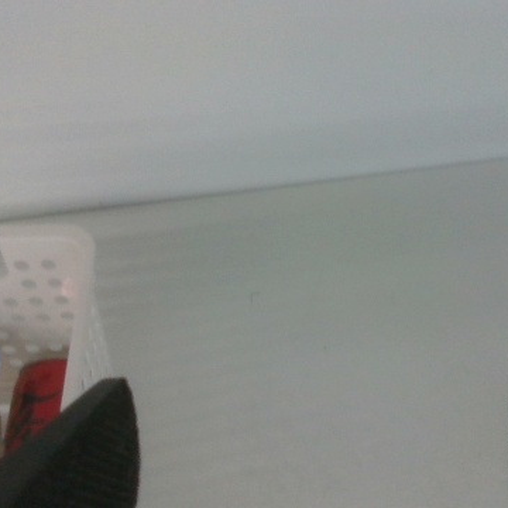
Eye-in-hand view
[request] I'm aiming for the red can at (x=38, y=398): left or right from here? Reply in plain English.
[reply] left
[request] I'm aiming for the dustbin at (x=38, y=275): left or right from here? Reply in plain English.
[reply] left
[request] From the camera, how far is the dustbin at (x=38, y=275)? Reply in plain English.
[reply] 38.3 cm from the camera.
